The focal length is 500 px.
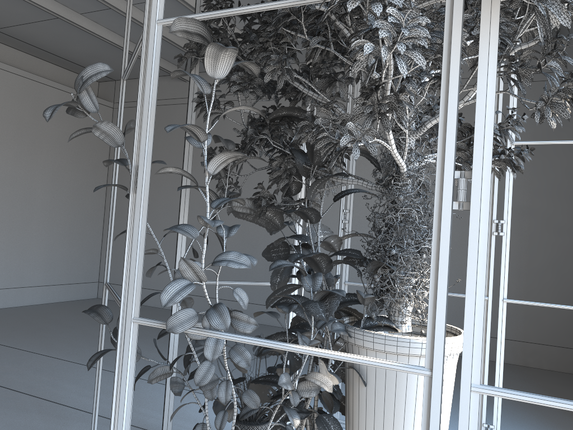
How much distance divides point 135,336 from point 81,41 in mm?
7350

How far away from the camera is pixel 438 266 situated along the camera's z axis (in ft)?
4.49

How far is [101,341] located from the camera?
2578 millimetres

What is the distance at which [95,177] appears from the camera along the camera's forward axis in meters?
9.56

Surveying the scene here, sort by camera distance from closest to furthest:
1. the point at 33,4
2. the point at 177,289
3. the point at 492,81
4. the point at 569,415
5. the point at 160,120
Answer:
the point at 492,81 < the point at 177,289 < the point at 569,415 < the point at 33,4 < the point at 160,120

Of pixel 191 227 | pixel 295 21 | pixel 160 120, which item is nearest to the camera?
pixel 191 227

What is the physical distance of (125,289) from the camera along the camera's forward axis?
1.88 metres

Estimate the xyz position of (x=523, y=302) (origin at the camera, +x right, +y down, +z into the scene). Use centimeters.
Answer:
(164, 60, 344)

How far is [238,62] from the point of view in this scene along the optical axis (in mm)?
1608

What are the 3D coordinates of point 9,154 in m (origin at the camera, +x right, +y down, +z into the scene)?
(-4.44, -0.97, 7.95)

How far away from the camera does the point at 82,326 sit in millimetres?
7037

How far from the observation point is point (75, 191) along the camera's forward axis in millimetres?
9153

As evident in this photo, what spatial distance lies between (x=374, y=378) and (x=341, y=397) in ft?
0.83

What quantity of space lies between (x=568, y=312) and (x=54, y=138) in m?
8.41

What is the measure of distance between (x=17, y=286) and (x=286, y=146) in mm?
7264

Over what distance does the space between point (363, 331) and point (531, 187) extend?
211 inches

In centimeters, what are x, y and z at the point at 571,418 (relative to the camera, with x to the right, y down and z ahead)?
(259, 185, 452)

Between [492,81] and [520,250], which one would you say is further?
[520,250]

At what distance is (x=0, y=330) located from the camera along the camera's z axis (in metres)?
6.44

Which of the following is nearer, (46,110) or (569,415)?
(46,110)

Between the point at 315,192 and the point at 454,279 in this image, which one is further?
the point at 454,279

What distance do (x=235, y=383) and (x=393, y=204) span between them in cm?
130

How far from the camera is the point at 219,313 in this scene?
1.63 meters
